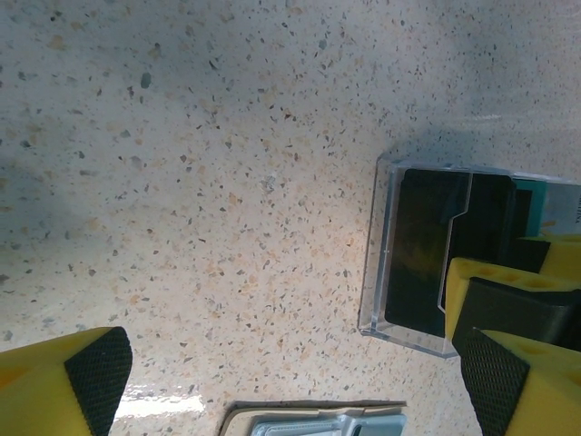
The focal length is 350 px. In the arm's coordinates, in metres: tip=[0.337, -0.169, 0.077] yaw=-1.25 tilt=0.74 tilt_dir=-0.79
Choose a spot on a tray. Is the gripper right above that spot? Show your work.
Tray: at (399, 263)
Where the gripper would land: (193, 280)
Offset right in the picture ≈ 0.120 m
Offset up in the picture ≈ -0.011 m (measured parallel to the ground, though from here the point appears above the landing spot)
Picture right, in the arm's axes = (cos(yaw), sin(yaw)) = (cos(-1.25), sin(-1.25)) = (0.315, -0.949)
Picture up, in the arm's axes = (-sin(yaw), cos(yaw)) = (0.949, 0.315)
Move = offset right * picture right + offset up * picture up = 0.120 * (0.315, -0.949) + (-0.011) * (0.949, 0.315) = (0.027, -0.117) m
Goal = tip + move = (0.337, -0.169) + (0.027, -0.117) = (0.364, -0.286) m
Distance to move = sqrt(0.027^2 + (-0.117)^2) = 0.120 m
Lined up (within 0.02 m)? 0.120 >= 0.02, so no
